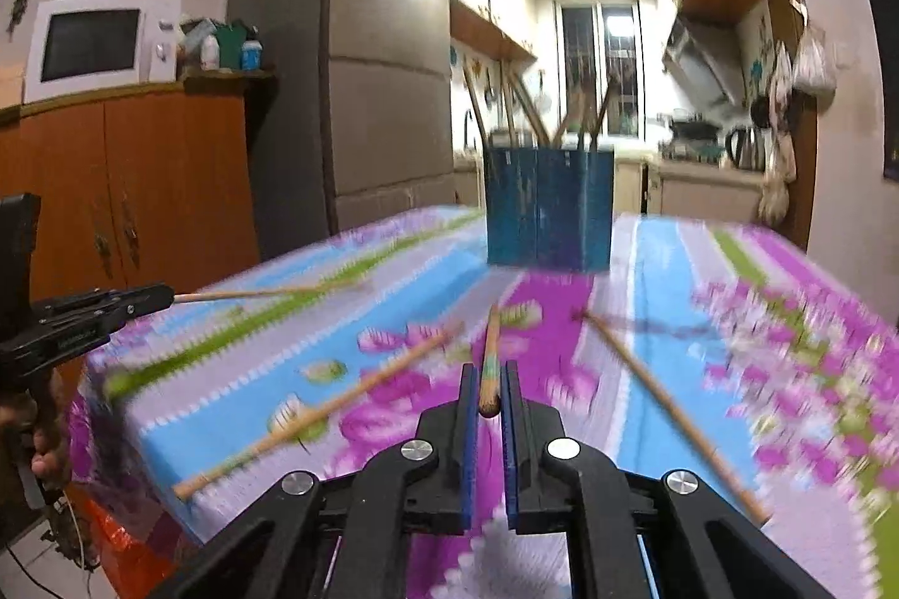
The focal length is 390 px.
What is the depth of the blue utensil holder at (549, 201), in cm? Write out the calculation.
Physical size ≈ 14.0 cm
Edge pixels: (486, 207), (612, 211)
Size in the image = √((612 − 486)² + (211 − 207)²) = 126 px
Depth = focal length × physical size / size in the image = 390 × 14.0 / 126 = 43.3 cm
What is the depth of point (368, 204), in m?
0.961
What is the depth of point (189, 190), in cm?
70.2
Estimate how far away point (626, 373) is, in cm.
22.7
